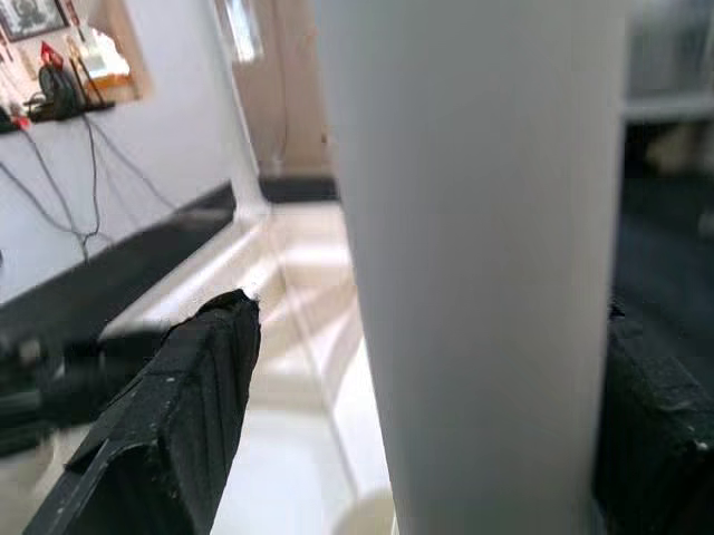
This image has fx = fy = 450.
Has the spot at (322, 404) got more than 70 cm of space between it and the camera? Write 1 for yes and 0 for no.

0

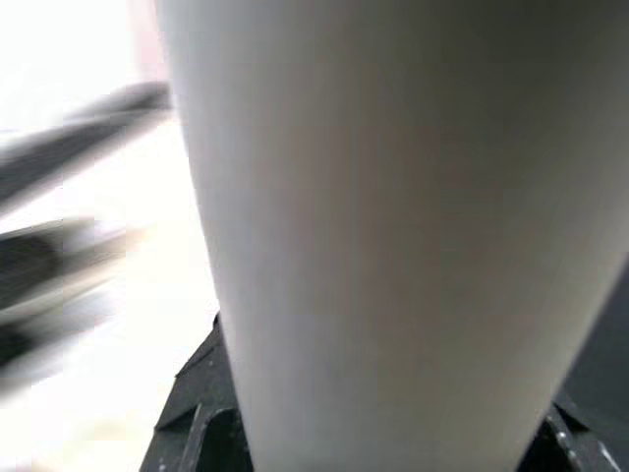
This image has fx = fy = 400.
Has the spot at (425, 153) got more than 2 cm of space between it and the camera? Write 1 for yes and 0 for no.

1

